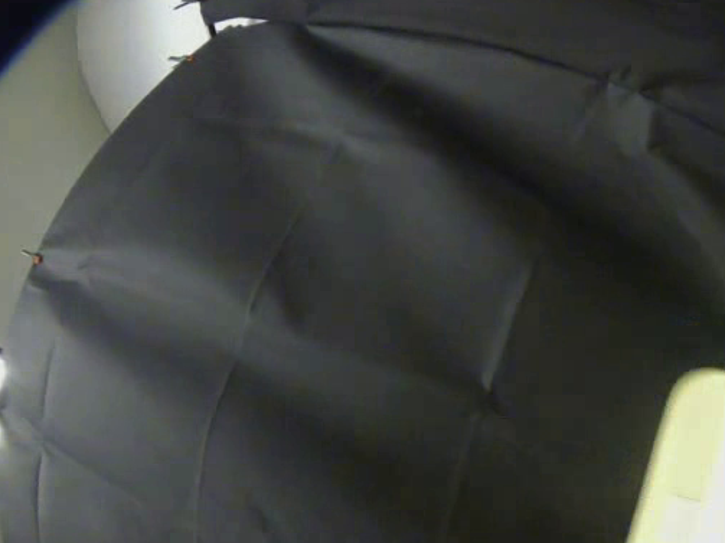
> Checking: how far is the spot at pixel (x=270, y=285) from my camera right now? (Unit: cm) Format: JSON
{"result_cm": 65.5}
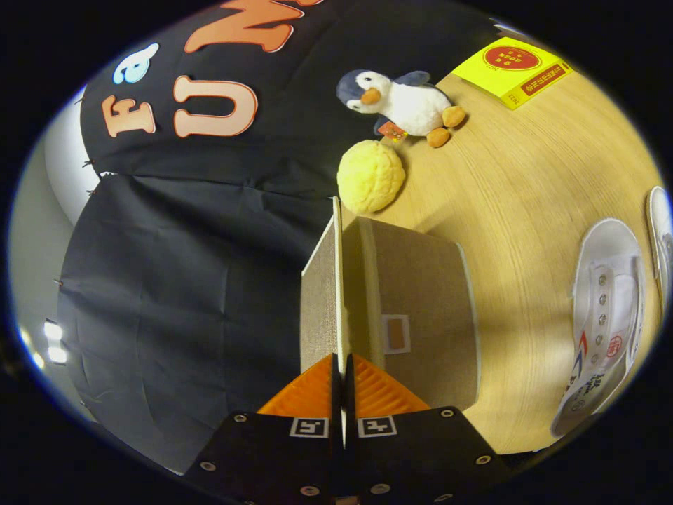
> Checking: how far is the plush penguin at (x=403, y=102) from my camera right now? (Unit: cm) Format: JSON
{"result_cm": 30.5}
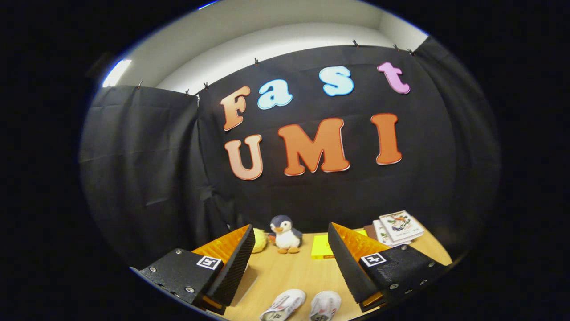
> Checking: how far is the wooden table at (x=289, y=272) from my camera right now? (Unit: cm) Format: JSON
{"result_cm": 45.0}
